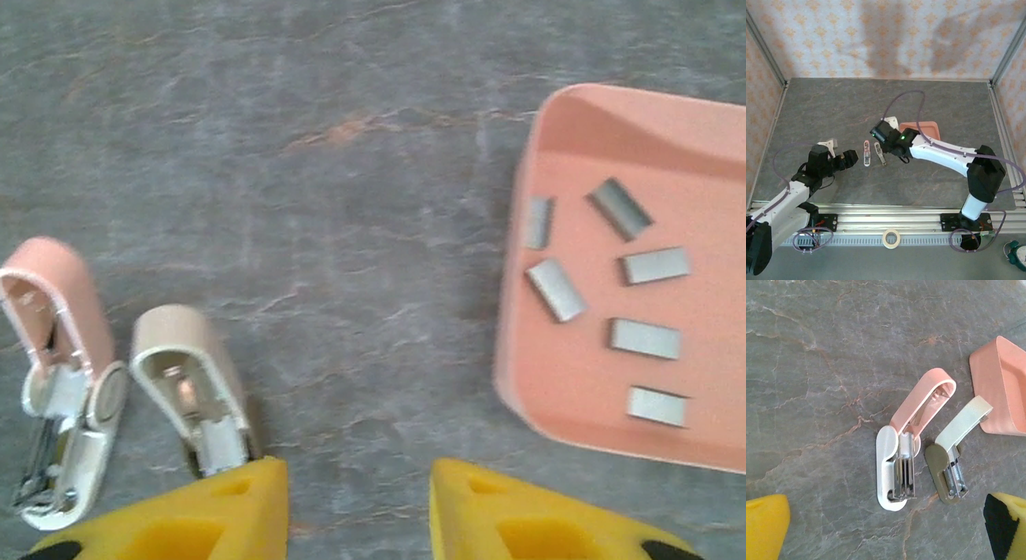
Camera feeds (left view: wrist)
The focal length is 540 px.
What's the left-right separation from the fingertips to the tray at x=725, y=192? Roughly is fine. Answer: right: 162 mm
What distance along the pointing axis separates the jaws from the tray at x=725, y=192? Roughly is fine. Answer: 161 mm
